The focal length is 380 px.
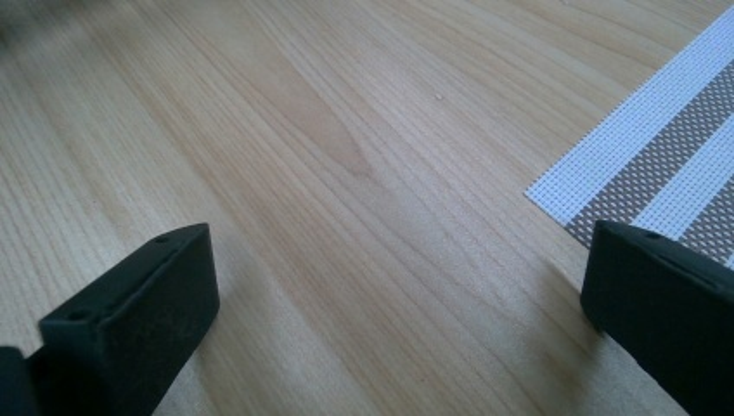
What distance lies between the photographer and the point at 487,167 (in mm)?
113

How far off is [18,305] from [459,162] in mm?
124

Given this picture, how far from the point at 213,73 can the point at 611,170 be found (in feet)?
0.436

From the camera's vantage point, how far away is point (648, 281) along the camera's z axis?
66 millimetres

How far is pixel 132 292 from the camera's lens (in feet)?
0.189

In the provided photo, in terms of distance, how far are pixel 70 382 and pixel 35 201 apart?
82 millimetres

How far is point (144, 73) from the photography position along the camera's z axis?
5.13 inches

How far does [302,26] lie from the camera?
14.1cm

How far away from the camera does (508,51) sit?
0.136 metres

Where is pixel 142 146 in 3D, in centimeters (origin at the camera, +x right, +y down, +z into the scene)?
(-6.9, -1.9, 11.6)

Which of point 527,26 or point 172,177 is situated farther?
point 527,26

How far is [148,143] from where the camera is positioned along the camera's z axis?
4.60 inches

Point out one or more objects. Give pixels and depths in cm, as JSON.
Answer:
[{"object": "placemat", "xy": [658, 156], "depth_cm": 11.5}]

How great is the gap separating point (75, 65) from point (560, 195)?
0.550ft

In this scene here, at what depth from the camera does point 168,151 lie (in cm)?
11.5

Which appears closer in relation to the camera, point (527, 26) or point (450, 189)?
point (450, 189)

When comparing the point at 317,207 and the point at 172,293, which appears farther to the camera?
the point at 317,207

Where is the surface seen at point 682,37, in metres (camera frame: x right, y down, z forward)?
(0.118, -0.063, 0.139)
